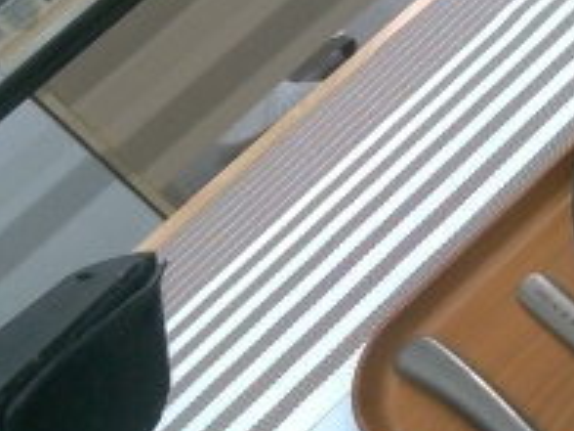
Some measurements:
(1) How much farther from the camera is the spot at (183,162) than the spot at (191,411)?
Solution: About 120.8 centimeters.
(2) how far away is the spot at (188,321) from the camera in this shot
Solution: About 35.6 centimeters.
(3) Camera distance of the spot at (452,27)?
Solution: About 40.3 centimeters.
